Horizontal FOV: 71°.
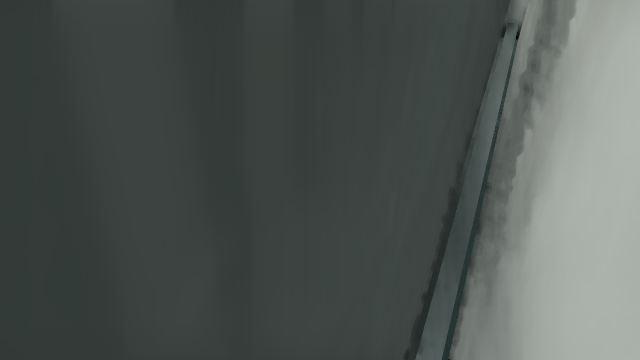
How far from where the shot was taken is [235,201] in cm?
11.6

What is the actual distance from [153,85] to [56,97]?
19 mm

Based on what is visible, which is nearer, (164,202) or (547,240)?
(164,202)

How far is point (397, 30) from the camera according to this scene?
23.7cm

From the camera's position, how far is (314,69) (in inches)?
5.65

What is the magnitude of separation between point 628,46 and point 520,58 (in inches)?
91.92

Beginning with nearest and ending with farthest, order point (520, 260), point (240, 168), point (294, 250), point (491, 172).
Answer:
point (240, 168) → point (294, 250) → point (520, 260) → point (491, 172)

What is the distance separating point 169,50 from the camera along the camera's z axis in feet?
0.260

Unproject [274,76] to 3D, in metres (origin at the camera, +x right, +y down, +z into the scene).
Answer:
(-0.012, -0.027, 0.119)

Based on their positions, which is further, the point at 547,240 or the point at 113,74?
the point at 547,240

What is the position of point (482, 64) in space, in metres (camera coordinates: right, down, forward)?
(0.545, -0.387, 1.510)

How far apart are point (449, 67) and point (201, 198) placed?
48.7 cm

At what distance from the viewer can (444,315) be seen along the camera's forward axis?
1816 millimetres

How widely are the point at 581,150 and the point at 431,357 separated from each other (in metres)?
1.425

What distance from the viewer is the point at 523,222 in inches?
28.40

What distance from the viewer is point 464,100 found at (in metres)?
1.016

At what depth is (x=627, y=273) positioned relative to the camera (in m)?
0.257

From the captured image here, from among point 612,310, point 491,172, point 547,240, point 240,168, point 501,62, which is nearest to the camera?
point 240,168

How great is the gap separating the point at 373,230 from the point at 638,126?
191 millimetres

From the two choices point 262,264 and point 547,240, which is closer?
point 262,264

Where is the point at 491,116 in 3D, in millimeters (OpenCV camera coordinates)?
(1095, -406, 2877)

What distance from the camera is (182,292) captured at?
0.103m

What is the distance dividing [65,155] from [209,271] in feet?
0.181
